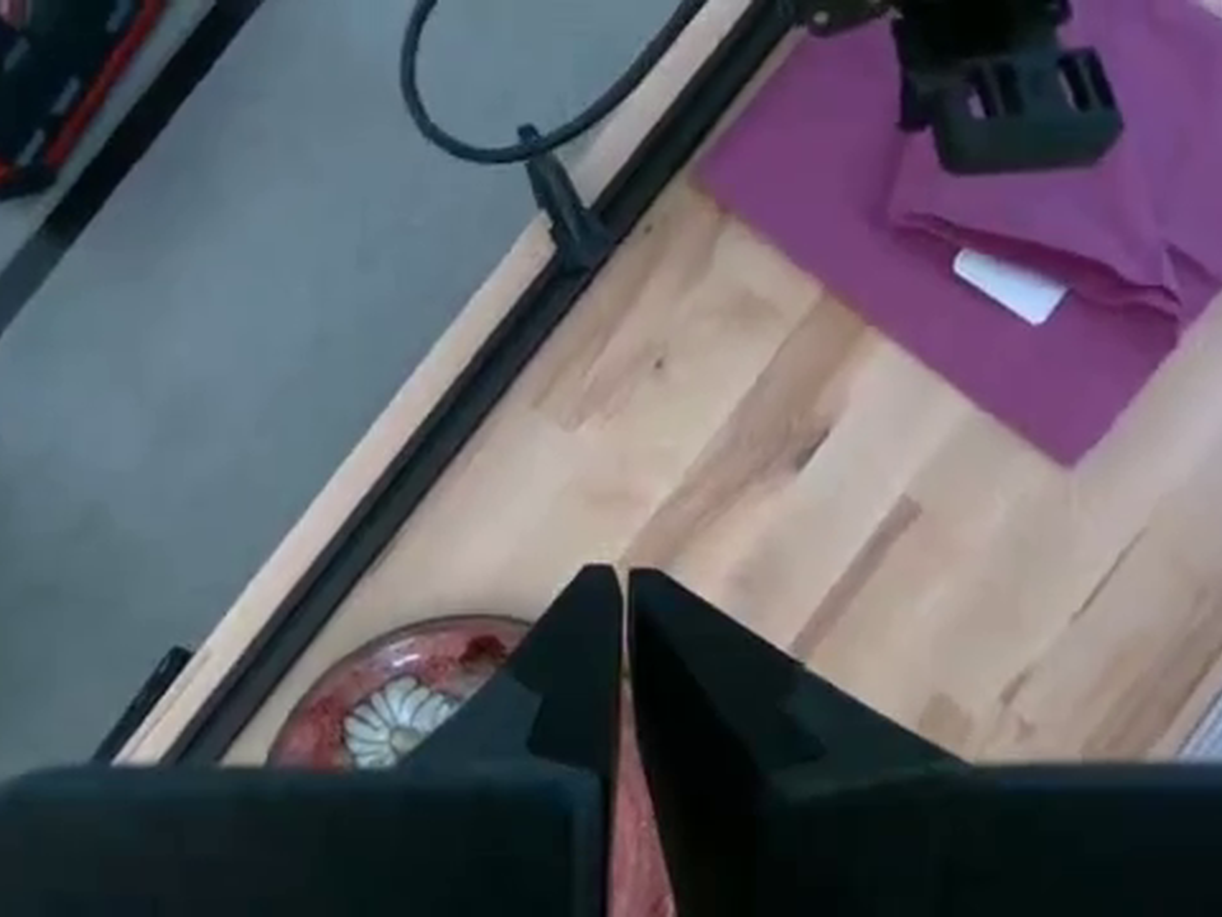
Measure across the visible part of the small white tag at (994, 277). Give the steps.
Physical span ≈ 5.2 cm
Edge pixels: (955, 258), (1056, 308)
Span in pixels = sqrt((1056 - 955)^2 + (308 - 258)^2) = 113 px
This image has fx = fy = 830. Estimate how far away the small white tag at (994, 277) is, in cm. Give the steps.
Distance = focal length * physical span / span in pixels = 830 * 5.2 / 113 = 38.2 cm
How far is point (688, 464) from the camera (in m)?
0.404
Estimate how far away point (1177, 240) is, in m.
0.389
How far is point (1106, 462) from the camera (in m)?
0.382
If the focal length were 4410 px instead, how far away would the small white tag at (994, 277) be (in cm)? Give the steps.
Distance = focal length * physical span / span in pixels = 4410 * 5.2 / 113 = 202.9 cm
